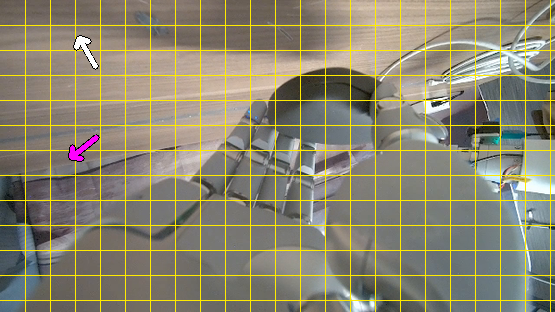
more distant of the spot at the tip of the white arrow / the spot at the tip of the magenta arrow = the spot at the tip of the magenta arrow
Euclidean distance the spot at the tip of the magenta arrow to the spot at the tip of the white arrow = 43.3 cm
